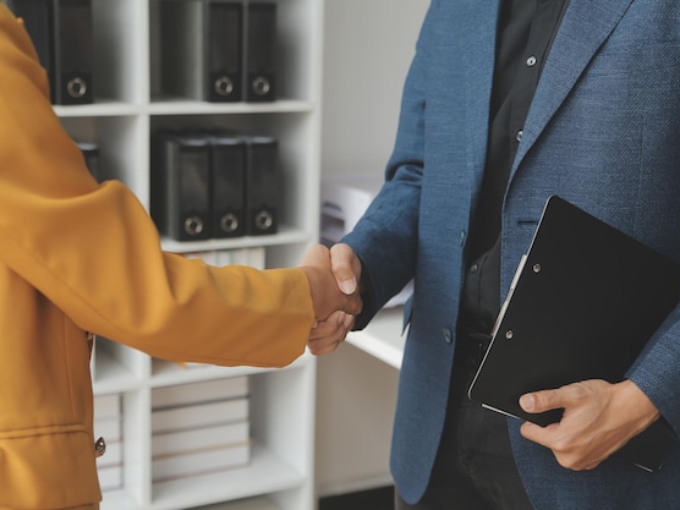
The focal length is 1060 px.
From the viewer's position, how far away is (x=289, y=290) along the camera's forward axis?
1.50 m

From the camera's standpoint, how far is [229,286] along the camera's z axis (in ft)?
4.64

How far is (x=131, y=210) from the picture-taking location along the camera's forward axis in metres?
1.33

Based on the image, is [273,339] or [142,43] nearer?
[273,339]

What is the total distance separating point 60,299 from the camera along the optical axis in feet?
4.13

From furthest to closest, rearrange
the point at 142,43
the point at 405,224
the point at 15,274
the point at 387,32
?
the point at 387,32 > the point at 142,43 > the point at 405,224 > the point at 15,274

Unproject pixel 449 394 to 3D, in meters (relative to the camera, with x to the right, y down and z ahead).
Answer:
(0.17, 0.21, 1.61)

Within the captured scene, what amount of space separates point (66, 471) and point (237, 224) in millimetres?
1654

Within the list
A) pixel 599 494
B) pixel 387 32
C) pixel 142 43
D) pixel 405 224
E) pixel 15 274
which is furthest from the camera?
pixel 387 32

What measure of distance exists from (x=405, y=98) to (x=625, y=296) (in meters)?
0.55

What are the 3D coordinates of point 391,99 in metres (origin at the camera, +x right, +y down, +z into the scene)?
(0.17, -0.51, 3.46)

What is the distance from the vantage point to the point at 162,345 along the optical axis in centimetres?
136

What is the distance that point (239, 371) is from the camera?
301cm

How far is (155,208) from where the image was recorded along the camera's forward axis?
9.44ft

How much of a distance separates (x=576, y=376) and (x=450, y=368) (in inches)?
8.5

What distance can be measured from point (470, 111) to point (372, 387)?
2113mm

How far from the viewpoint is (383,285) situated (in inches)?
67.5

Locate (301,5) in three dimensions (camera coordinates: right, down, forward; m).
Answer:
(-0.11, -0.68, 2.90)

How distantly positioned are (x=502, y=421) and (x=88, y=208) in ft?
2.21

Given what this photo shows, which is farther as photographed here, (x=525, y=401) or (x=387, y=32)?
(x=387, y=32)

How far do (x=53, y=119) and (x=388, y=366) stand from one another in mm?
2483

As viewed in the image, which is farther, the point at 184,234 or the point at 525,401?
the point at 184,234

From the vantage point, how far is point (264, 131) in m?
3.14
